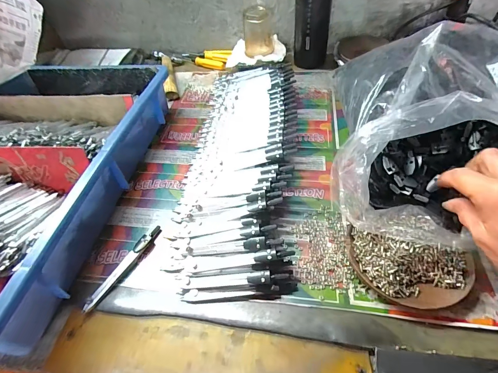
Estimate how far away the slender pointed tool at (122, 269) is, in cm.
32.1
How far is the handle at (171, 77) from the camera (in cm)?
57.5
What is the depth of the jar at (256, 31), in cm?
57.0
